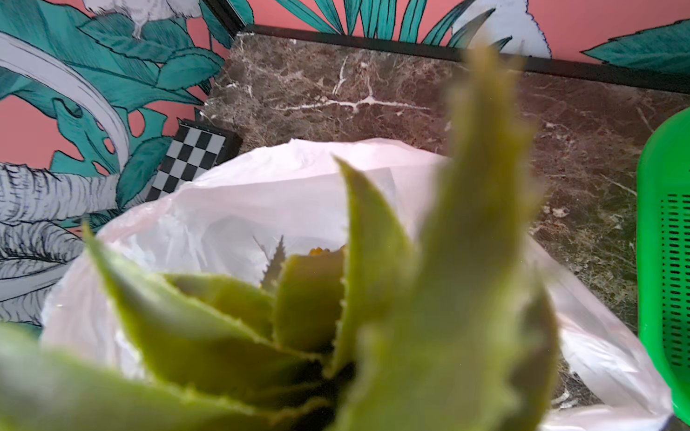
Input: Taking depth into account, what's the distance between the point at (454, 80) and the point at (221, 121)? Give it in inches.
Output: 17.1 in.
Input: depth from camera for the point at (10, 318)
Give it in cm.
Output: 49.4 cm.
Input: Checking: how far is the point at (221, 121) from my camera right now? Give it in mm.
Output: 621 mm.
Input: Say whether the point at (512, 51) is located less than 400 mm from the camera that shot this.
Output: Nope.
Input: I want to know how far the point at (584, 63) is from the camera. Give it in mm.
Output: 455 mm.
